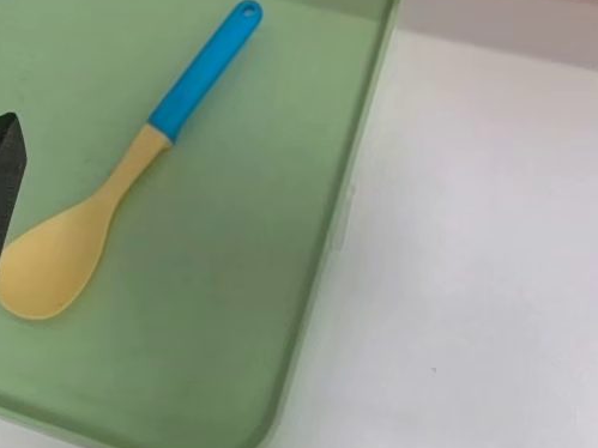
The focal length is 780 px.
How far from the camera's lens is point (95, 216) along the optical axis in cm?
35.0

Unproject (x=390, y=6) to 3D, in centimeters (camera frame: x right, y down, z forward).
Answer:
(4.4, -10.7, 37.8)

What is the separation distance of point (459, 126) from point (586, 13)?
87 mm

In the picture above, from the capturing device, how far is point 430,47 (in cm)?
37.7

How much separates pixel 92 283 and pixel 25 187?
59mm

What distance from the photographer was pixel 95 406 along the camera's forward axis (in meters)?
0.332

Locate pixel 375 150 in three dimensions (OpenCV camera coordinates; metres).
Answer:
(0.035, -0.035, 0.363)

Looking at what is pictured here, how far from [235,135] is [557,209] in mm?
149

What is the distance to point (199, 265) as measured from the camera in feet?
1.141

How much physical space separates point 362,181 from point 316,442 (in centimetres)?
11.6

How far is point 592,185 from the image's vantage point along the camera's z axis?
0.354 meters

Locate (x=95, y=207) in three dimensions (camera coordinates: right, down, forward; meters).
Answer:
(-0.094, -0.008, 0.351)

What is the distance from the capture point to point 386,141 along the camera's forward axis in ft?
1.194

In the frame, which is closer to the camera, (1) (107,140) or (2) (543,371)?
(2) (543,371)

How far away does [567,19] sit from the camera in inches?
14.90

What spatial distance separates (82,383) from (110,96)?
13.7 cm

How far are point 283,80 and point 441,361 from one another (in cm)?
14.8

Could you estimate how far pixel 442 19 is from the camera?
0.381m

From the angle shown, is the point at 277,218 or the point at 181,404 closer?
the point at 181,404

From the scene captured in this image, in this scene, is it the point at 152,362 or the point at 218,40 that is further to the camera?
the point at 218,40

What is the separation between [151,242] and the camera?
35.1cm
